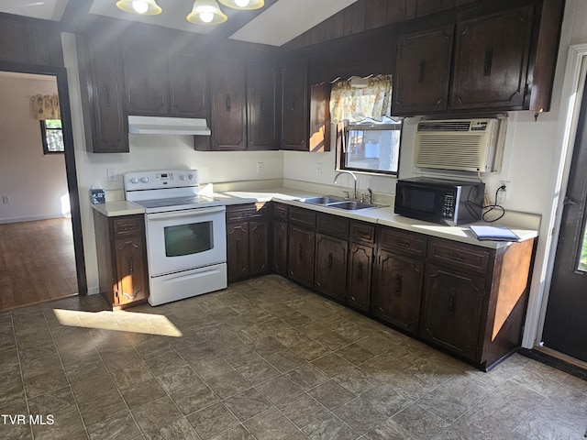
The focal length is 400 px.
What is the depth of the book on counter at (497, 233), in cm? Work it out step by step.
Opposite edges: (472, 232), (517, 235)
True size ≈ 28.8 cm
Apparent size = √((517 − 472)² + (235 − 232)²) = 45 px
Depth = focal length × true size ÷ apparent size = 400 × 28.8 ÷ 45 = 256.0 cm
